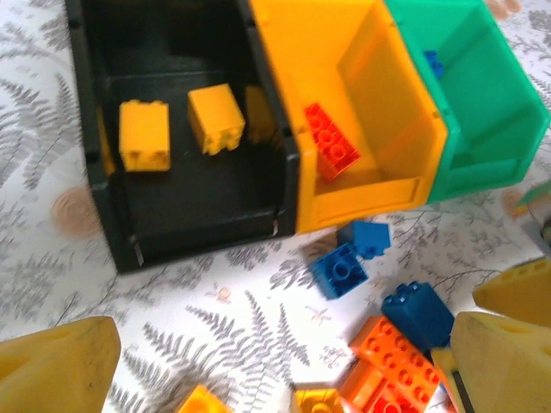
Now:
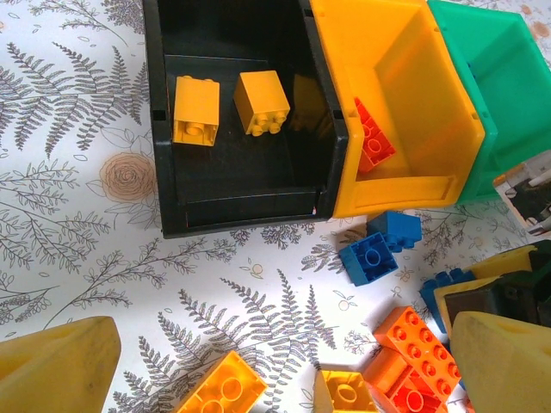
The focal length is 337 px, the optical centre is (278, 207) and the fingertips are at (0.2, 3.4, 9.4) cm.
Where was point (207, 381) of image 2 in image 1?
out of view
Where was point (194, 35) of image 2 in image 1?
[139, 54]
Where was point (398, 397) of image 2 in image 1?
[374, 412]
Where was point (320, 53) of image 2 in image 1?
[265, 66]
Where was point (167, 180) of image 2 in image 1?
[112, 221]
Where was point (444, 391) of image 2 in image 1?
[422, 399]
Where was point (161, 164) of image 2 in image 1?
[102, 208]
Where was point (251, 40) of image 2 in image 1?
[201, 52]
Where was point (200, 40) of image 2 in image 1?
[148, 57]
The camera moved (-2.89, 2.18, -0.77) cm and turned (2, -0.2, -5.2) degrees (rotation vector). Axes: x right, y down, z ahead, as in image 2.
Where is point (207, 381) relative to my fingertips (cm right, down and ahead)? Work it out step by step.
Same point in image 1: out of view, so can't triangulate
Estimated depth ≈ 19.5 cm
Right of the camera ≈ -4.2 cm
Down from the camera ≈ 10.2 cm
Offset = (right, down, depth) - fingertips = (-4.2, 10.2, 19.5) - (0.2, 3.4, 9.4) = (-4.4, 6.8, 10.1) cm
Between the fingers? no
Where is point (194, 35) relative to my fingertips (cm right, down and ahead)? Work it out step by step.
Same point in image 1: (139, 54)
Lens distortion: small
With the camera's turn undone = (139, 54) rotated by (-2, 0.2, 5.2) degrees = (156, 57)
Disparity in x = 156 - 194 = -38 px
Pixels from centre = 156 - 278 = -122 px
Depth = (focal length · move right - pixels from centre · move ahead) / disparity = (337 · (-2.89) - (-122) · (-0.77)) / (-38) = (-973.93 - 93.94) / (-38) = -1067.87 / (-38) = 28.1 cm
Right of the camera = (x - centre x) · depth / focal length = (194 - 278) · 28.1 / 337 = -7.0 cm
Down from the camera = (y - centre y) · depth / focal length = (35 - 207) · 28.1 / 337 = -14.3 cm
Offset = (right, down, depth) - fingertips = (-7.0, -14.3, 28.1) - (0.2, 3.4, 9.4) = (-7.2, -17.7, 18.7) cm
Between the fingers? no
